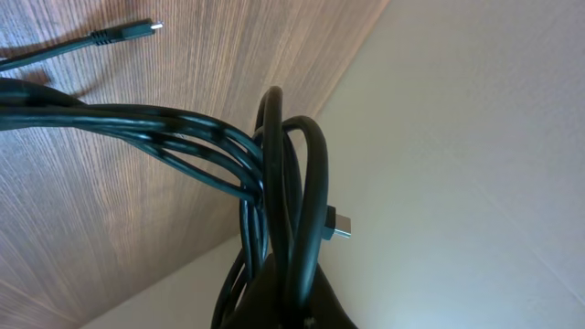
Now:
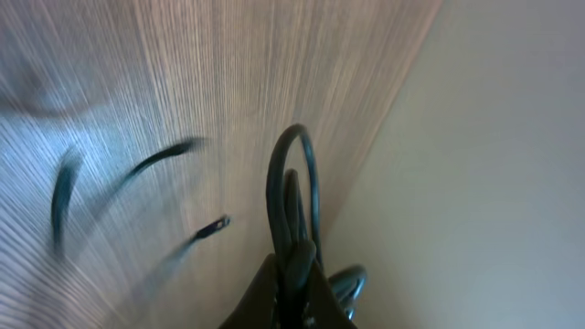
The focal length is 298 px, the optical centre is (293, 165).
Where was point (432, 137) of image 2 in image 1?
[373, 122]
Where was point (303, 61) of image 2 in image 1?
[245, 27]
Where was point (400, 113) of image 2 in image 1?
[346, 93]
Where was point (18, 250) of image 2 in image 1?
out of view
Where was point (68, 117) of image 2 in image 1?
out of view
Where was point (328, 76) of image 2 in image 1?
[273, 47]
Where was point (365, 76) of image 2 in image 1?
[313, 51]
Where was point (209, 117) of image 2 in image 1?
[124, 80]
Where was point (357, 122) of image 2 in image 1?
[301, 98]
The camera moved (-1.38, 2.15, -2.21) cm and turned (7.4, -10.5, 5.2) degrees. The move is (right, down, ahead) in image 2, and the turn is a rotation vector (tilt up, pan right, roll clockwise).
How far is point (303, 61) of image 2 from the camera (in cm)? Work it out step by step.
In image 1: (245, 27)
Lens distortion: small
Corrected for the turn = (245, 27) rotated by (-7.4, 10.5, -5.2) degrees = (291, 75)
Shift in y = 75 - 61 = 14 px
Pixels from centre = 75 - 165 = -90 px
Depth = (focal length · move down - pixels from centre · move ahead) / shift = (298 · 2.15 - (-90) · (-2.21)) / 14 = (640.7 - 198.9) / 14 = 441.8 / 14 = 31.6 cm
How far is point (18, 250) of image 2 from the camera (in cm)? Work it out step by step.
In image 1: out of view, so can't triangulate
Estimated depth ≈ 25.7 cm
